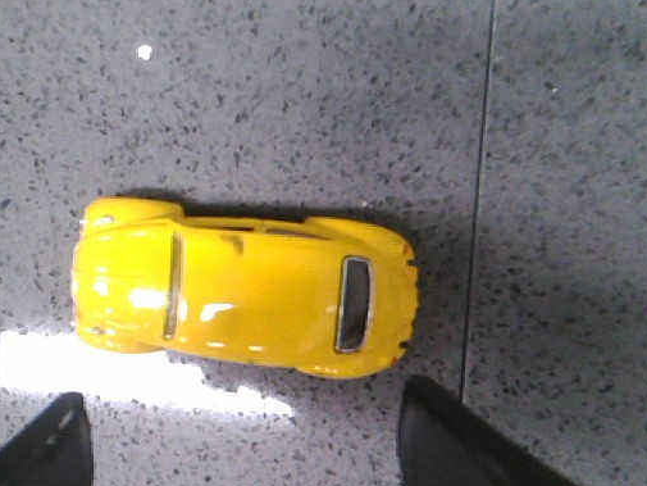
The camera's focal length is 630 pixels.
How far away does the yellow beetle sit from the point where this was shot?
Answer: 169 mm
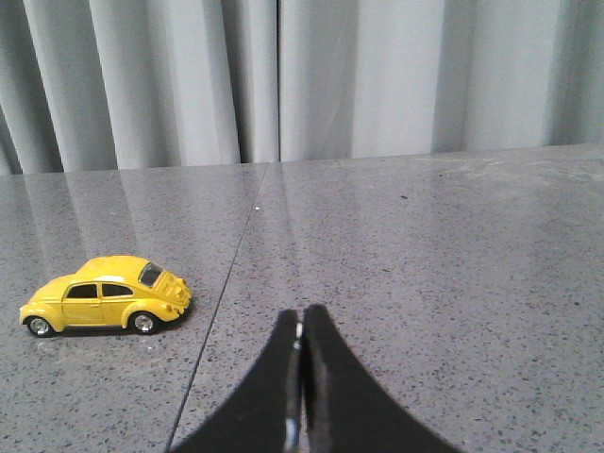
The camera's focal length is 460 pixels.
How far away does the yellow beetle sit from the point where this was shot?
Answer: 296 mm
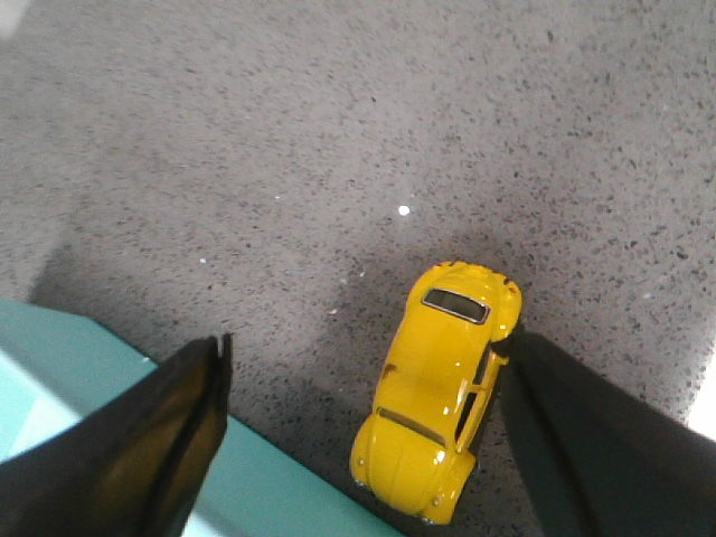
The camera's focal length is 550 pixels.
How far away does the yellow beetle sit from the point where this was shot?
Answer: 211 mm
